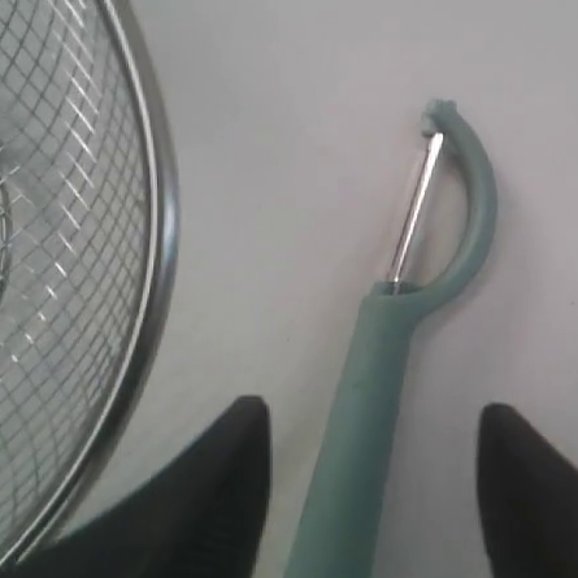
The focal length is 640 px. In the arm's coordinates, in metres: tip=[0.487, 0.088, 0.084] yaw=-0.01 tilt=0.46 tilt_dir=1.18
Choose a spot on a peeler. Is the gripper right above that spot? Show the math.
Peeler: pixel (368, 416)
Spot straight below the gripper: (331, 411)
Gap right in the picture ≈ 0.009 m
Gap up in the picture ≈ -0.001 m
Picture right, in the arm's axes = (cos(yaw), sin(yaw)) = (cos(-0.01), sin(-0.01)) = (1.000, -0.010)
Picture up, in the arm's axes = (-sin(yaw), cos(yaw)) = (0.010, 1.000)
Move = gap right × picture right + gap up × picture up = 0.009 × (1.000, -0.010) + (-0.001) × (0.010, 1.000) = (0.009, -0.001) m
New position = tip + move = (0.487, 0.088) + (0.009, -0.001) = (0.496, 0.087) m
Distance to move = √(0.009² + (-0.001)²) = 0.009 m
Lined up (within 0.02 m)? 0.009 < 0.02, so yes
